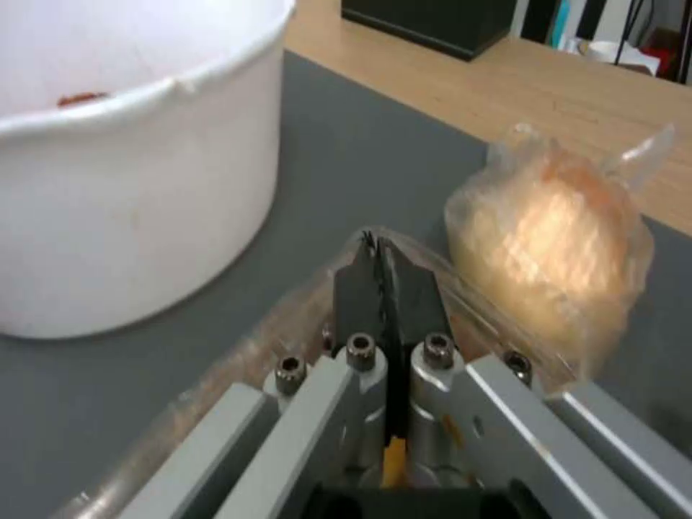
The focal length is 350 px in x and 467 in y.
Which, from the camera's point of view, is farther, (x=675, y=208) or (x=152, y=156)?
(x=675, y=208)

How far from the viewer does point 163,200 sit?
0.141 m

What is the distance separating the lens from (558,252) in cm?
14.7

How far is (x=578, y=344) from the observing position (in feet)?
0.481

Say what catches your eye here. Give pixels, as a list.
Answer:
- small knotted clear bag [551,242]

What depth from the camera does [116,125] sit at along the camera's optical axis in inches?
4.44

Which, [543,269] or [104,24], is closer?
[543,269]

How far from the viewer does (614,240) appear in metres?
0.146

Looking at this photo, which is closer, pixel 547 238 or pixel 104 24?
pixel 547 238

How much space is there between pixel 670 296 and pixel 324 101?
273 mm

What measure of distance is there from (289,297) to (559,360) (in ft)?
0.428

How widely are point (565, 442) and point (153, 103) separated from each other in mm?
133

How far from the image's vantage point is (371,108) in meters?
0.323

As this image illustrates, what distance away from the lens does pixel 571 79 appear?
377 mm

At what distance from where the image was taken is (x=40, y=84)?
0.788 ft

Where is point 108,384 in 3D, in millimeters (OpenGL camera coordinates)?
(-113, -46, -163)

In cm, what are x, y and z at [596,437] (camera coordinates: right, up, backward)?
(4.9, -2.6, -6.7)

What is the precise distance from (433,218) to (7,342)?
0.243 metres
